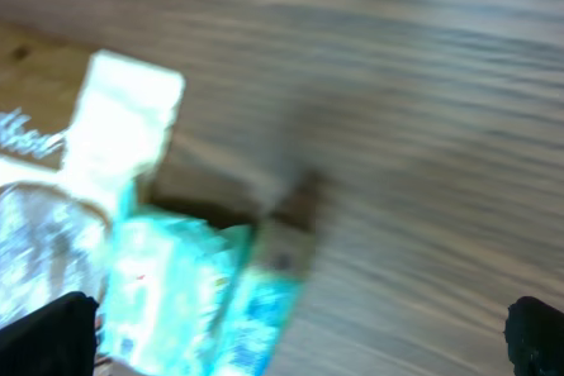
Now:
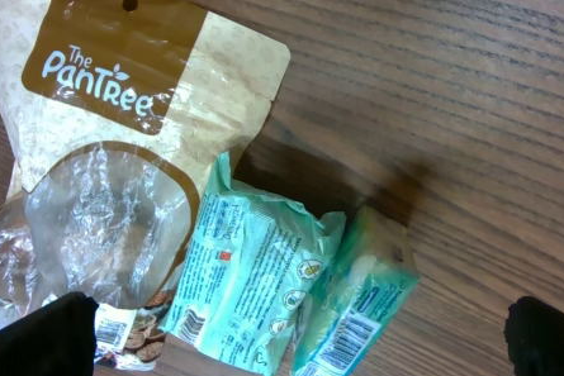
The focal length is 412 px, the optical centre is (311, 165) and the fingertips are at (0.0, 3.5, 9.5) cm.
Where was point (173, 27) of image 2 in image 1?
[64, 69]
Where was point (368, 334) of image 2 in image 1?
[266, 340]
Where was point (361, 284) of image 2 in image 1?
[250, 294]
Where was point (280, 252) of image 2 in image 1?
[188, 269]
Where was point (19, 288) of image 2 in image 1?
out of view
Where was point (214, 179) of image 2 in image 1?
[120, 206]
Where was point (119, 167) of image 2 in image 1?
[32, 204]
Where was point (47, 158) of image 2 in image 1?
out of view
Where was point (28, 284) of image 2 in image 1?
out of view
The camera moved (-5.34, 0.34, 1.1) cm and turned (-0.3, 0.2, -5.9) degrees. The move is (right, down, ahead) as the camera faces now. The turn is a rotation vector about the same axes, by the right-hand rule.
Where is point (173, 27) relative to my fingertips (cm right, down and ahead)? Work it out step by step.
Same point in image 1: (64, 69)
Lens distortion: small
Without the rotation = (64, 69) rotated by (0.3, -0.2, 5.9) degrees = (73, 41)
Parallax in x = 73 - 173 = -100 px
Pixels from centre = 73 - 311 = -238 px
Depth = (focal length · move right - pixels from centre · move ahead) / parallax = (412 · (-5.34) - (-238) · 1.1) / (-100) = (-2200.08 - (-261.8)) / (-100) = -1938.28 / (-100) = 19.4 cm
Right of the camera = (x - centre x) · depth / focal length = (173 - 311) · 19.4 / 412 = -6.5 cm
Down from the camera = (y - centre y) · depth / focal length = (27 - 165) · 19.4 / 412 = -6.5 cm
From the fingertips = (right, down, depth) - fingertips = (-6.5, -6.5, 19.4) - (0.0, 3.5, 9.5) = (-6.5, -10.0, 9.9) cm
Would the fingertips close on that exact spot? no
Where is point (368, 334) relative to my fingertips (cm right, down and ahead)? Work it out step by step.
Same point in image 1: (266, 340)
Lens distortion: small
Without the rotation = (266, 340) rotated by (0.3, -0.2, 5.9) degrees = (247, 332)
Parallax in x = 247 - 368 = -121 px
Pixels from centre = 247 - 311 = -64 px
Depth = (focal length · move right - pixels from centre · move ahead) / parallax = (412 · (-5.34) - (-64) · 1.1) / (-121) = (-2200.08 - (-70.4)) / (-121) = -2129.68 / (-121) = 17.6 cm
Right of the camera = (x - centre x) · depth / focal length = (368 - 311) · 17.6 / 412 = 2.4 cm
Down from the camera = (y - centre y) · depth / focal length = (334 - 165) · 17.6 / 412 = 7.2 cm
From the fingertips = (right, down, depth) - fingertips = (2.4, 7.2, 17.6) - (0.0, 3.5, 9.5) = (2.4, 3.7, 8.1) cm
Would the fingertips close on that exact spot? no
